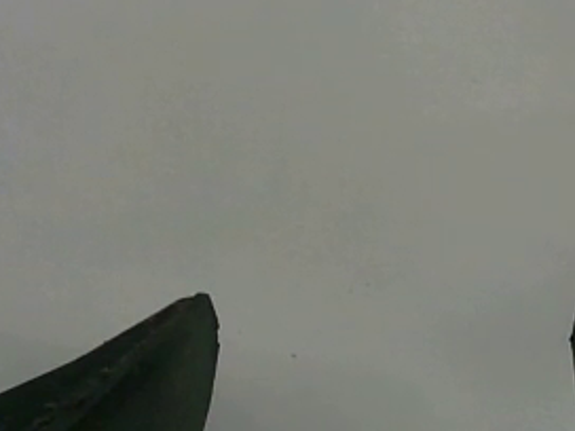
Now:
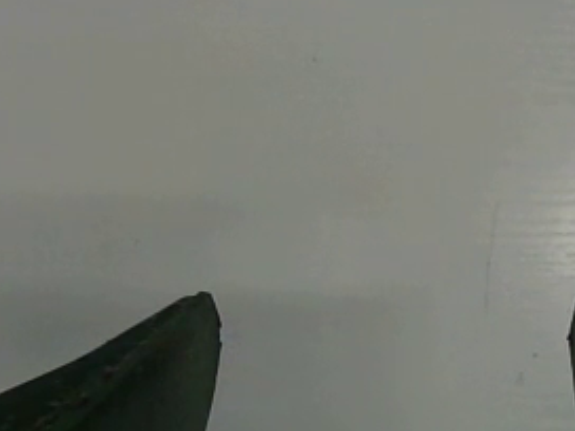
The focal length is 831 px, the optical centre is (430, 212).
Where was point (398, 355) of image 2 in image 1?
[500, 327]
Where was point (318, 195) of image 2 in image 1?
[459, 184]
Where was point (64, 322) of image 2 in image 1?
[232, 243]
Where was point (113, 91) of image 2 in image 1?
[315, 75]
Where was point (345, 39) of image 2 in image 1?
[506, 69]
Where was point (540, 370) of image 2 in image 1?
out of view
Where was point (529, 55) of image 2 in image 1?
out of view
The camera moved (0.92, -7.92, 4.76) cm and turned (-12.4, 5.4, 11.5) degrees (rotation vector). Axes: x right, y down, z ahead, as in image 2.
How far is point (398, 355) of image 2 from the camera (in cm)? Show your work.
Same point in image 1: (500, 327)
Lens distortion: small
Without the rotation = (500, 327) rotated by (12.4, -5.4, -11.5) degrees = (425, 139)
Disparity in y = 139 - 355 = -216 px
Pixels from centre = 139 - 212 = -73 px
Depth = (focal length · move down - pixels from centre · move ahead) / disparity = (831 · (-7.92) - (-73) · 4.76) / (-216) = (-6581.52 - (-347.48)) / (-216) = -6234.04 / (-216) = 28.9 cm
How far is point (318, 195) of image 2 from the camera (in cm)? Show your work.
Same point in image 1: (459, 184)
Lens distortion: small
Without the rotation = (459, 184) rotated by (12.4, -5.4, -11.5) degrees = (356, 3)
Disparity in y = 3 - 195 = -192 px
Pixels from centre = 3 - 212 = -209 px
Depth = (focal length · move down - pixels from centre · move ahead) / disparity = (831 · (-7.92) - (-209) · 4.76) / (-192) = (-6581.52 - (-994.84)) / (-192) = -5586.68 / (-192) = 29.1 cm
